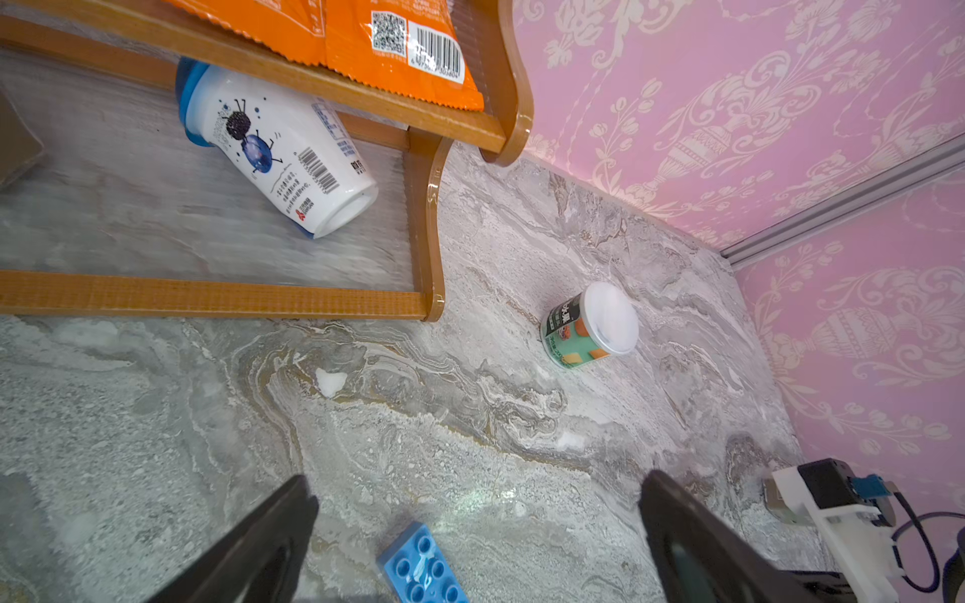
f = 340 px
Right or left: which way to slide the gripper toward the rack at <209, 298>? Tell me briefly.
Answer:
Confirmed: left.
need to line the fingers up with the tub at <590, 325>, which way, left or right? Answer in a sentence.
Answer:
I'd say right.
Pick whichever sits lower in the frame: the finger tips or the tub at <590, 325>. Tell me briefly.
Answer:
The finger tips are lower in the frame.
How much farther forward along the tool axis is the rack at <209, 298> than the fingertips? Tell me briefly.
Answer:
Something like 0.122 m.
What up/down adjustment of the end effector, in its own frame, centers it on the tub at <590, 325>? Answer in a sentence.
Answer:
You'd move 0.069 m down.
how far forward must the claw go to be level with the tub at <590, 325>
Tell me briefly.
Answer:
0.195 m forward.
